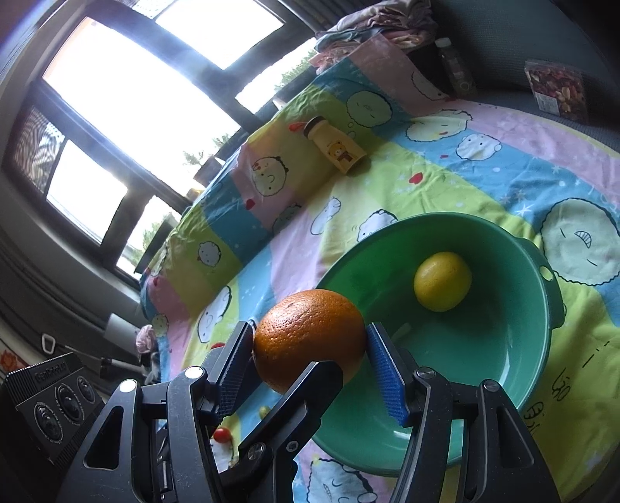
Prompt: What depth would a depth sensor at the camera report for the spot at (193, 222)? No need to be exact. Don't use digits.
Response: Sixty-two centimetres

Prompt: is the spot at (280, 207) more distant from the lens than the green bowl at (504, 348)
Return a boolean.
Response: True

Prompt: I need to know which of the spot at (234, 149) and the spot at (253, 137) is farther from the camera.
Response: The spot at (234, 149)

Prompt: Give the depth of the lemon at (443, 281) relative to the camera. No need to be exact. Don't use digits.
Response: Seventeen centimetres

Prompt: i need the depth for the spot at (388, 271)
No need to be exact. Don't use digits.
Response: Twenty-four centimetres

